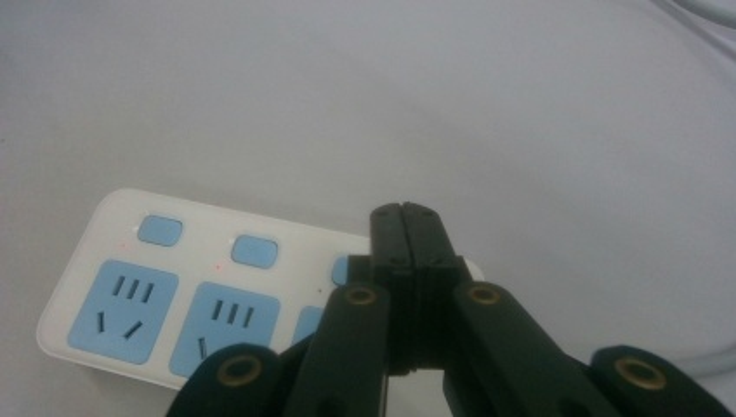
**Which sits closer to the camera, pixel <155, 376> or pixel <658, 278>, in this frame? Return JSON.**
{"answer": "pixel <155, 376>"}

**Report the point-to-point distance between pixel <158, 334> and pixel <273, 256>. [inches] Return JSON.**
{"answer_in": 2.0}

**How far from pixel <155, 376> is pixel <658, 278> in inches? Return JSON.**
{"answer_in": 8.6}

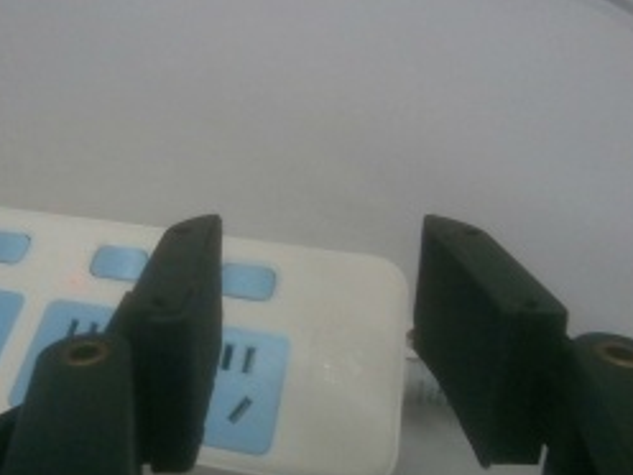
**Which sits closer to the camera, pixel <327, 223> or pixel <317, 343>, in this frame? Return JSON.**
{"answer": "pixel <317, 343>"}

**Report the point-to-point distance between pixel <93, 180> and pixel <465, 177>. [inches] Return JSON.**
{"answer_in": 6.2}

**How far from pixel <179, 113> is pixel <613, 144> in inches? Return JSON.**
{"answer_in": 7.5}

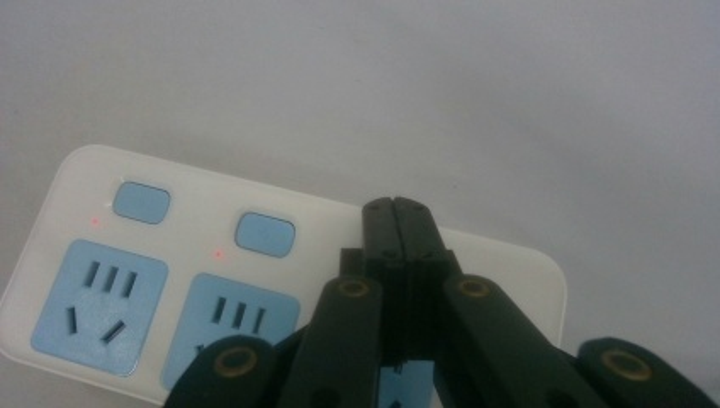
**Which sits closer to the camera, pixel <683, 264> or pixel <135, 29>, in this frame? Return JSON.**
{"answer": "pixel <683, 264>"}

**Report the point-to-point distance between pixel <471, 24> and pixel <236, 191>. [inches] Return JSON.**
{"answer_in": 4.9}

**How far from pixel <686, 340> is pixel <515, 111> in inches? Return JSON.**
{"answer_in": 4.1}

